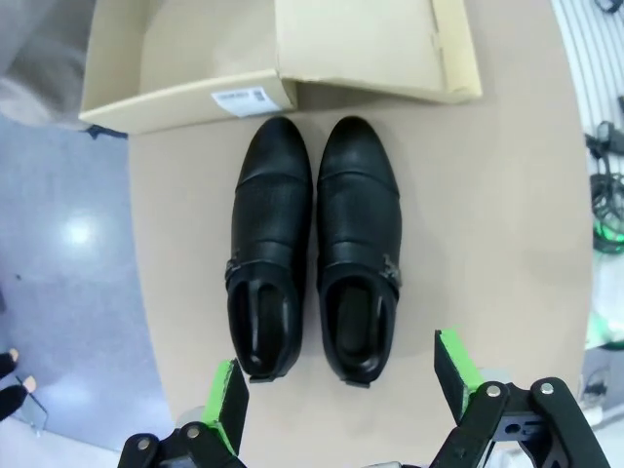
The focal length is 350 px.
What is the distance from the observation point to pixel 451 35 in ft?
1.104

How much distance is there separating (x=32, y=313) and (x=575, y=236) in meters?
2.179

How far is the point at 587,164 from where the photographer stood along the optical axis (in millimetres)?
357

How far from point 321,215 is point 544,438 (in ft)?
0.961

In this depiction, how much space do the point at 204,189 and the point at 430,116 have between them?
0.909 feet

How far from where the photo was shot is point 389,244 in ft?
1.117

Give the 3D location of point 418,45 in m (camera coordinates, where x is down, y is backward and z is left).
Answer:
(-0.241, -0.348, -0.115)

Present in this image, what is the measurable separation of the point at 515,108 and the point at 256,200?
1.068 feet

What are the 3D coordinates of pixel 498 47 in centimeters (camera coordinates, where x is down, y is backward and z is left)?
(-25.9, -35.0, -22.6)

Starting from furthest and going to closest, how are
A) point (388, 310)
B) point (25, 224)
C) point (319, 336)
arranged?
point (25, 224), point (319, 336), point (388, 310)

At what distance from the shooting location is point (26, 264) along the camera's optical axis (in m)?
1.393

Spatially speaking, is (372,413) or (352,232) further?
(372,413)

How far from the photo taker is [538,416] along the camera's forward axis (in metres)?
0.081

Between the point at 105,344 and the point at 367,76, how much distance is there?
1.640m

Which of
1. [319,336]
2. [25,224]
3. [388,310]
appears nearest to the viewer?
[388,310]

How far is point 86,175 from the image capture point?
4.305 feet

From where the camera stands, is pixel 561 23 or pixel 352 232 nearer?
pixel 352 232

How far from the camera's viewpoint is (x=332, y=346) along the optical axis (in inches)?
13.13

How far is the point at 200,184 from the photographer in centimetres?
39.7

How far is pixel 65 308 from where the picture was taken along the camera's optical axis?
1406 mm

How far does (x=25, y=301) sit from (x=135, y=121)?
181.5 centimetres

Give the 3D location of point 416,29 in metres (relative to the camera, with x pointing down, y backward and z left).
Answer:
(-0.263, -0.347, -0.115)

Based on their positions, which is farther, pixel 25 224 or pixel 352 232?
pixel 25 224
